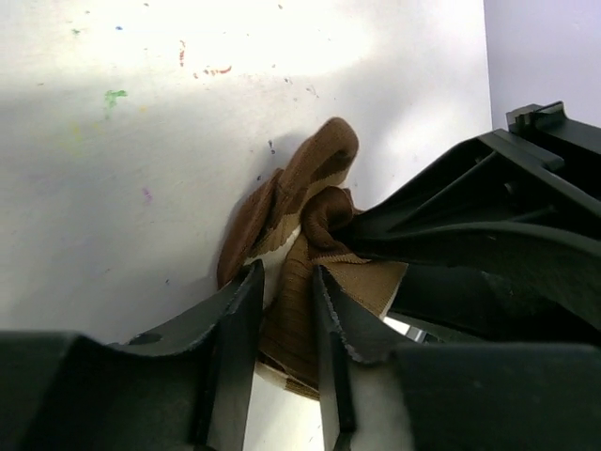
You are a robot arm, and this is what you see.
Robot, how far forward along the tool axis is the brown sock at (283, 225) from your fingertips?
1.6 cm
